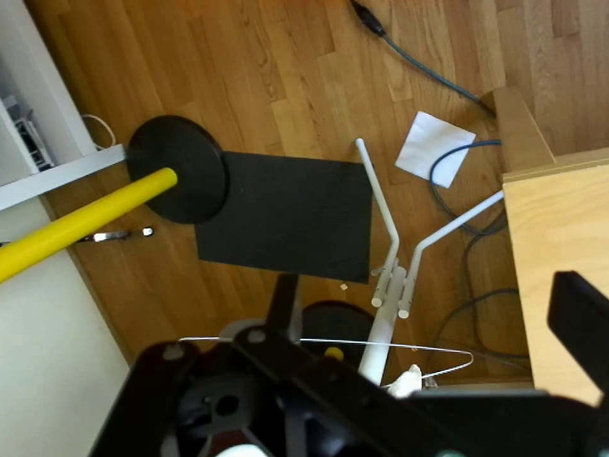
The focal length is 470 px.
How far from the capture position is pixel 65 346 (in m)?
1.85

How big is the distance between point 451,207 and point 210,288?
95.6 cm

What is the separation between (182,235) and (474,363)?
112.1 centimetres

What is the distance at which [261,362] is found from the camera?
0.11 meters

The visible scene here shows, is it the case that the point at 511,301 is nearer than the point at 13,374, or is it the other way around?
the point at 511,301

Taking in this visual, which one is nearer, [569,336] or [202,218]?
[569,336]

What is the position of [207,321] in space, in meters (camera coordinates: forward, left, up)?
(1.876, 0.382, -0.369)

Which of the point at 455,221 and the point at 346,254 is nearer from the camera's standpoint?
the point at 455,221

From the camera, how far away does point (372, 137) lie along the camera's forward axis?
51.87 inches

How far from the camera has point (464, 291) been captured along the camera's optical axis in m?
1.43

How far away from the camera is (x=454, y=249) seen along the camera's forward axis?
1385mm

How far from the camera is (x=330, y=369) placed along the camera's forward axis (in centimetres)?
9.4

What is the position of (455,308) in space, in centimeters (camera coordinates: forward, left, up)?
(147.0, -48.7, -26.0)

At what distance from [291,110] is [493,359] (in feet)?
3.40

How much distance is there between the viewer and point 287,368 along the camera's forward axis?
9.9 cm

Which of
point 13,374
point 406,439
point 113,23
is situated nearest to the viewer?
point 406,439

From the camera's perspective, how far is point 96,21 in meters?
1.47

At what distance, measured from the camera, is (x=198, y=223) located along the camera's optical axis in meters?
1.67

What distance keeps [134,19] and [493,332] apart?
1464mm

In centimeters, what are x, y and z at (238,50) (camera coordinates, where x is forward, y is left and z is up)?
(134.8, 18.6, 50.7)

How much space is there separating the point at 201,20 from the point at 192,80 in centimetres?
17.4

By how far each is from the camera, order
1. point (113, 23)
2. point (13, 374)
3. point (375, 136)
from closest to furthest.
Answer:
point (375, 136) → point (113, 23) → point (13, 374)

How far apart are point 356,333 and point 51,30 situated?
139.6cm
